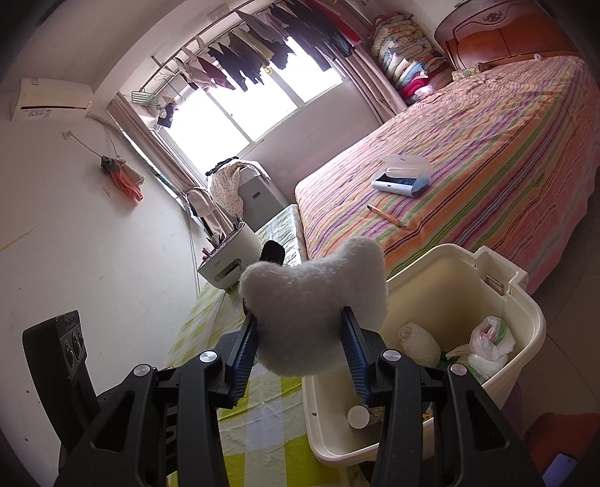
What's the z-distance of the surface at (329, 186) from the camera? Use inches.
roughly 34.6 inches
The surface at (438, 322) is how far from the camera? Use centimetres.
roughly 25.0 centimetres
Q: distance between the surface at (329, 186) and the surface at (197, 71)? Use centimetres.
roughly 204.1 centimetres
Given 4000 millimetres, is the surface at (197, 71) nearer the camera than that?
yes
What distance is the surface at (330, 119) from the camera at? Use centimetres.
roughly 246.2 centimetres
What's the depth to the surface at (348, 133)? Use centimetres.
roughly 252.5 centimetres
